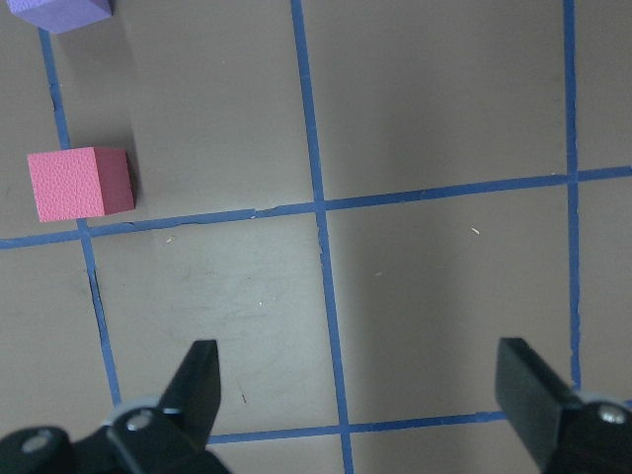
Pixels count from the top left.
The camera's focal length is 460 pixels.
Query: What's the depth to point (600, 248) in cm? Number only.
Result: 44.3
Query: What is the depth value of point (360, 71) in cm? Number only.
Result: 42.5
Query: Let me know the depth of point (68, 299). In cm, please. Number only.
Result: 47.5
